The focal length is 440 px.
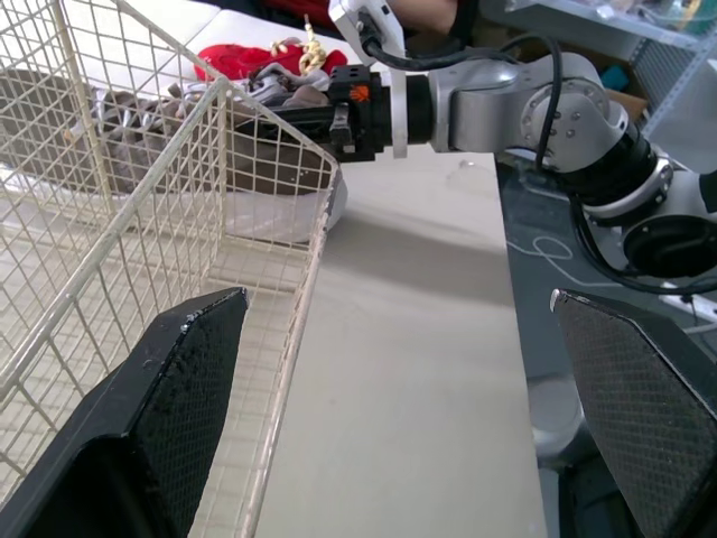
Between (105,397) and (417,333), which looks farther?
(417,333)

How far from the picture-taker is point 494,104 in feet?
0.94

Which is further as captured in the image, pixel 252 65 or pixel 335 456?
pixel 252 65

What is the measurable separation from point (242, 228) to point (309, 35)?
0.27 m

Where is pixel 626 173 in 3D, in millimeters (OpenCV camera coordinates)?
(185, -68, 309)

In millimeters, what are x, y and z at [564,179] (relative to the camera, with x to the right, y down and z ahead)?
(148, -67, 325)

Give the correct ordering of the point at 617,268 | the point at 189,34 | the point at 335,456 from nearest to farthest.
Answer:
1. the point at 335,456
2. the point at 617,268
3. the point at 189,34

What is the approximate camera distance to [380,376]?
0.935 feet

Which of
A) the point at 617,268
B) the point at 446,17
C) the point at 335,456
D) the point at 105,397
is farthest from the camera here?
the point at 446,17

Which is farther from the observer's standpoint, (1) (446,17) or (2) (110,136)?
(1) (446,17)

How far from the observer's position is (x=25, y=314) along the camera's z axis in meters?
0.26

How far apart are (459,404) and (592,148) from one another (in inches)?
7.60

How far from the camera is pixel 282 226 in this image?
1.071ft

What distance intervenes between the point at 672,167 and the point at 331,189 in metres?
0.26

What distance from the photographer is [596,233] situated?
38.5cm

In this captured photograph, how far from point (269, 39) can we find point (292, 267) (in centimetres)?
42.8

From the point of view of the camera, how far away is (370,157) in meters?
0.32

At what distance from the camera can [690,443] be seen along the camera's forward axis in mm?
60

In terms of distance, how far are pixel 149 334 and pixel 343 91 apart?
25.5 centimetres

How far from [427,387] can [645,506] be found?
22.2 cm

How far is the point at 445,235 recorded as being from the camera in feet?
1.31

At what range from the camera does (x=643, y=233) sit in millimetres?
326

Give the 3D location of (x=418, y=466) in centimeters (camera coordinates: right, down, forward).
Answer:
(3.1, 11.2, 25.0)
